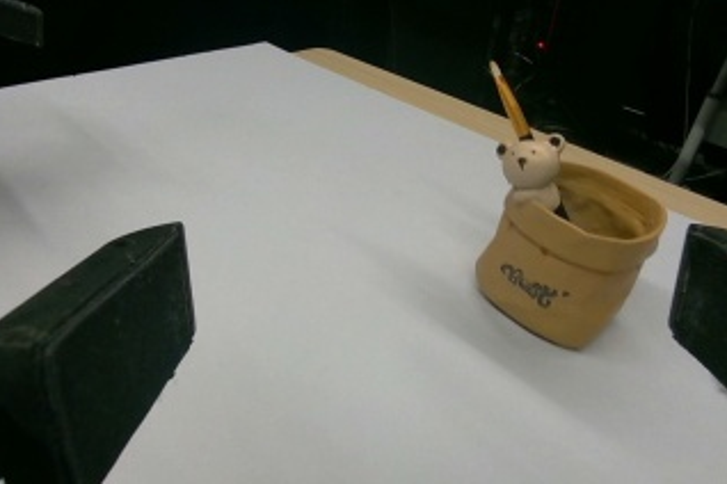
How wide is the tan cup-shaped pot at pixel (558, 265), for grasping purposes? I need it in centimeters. 7.1 cm.
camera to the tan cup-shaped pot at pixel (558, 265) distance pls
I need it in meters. 0.244 m.
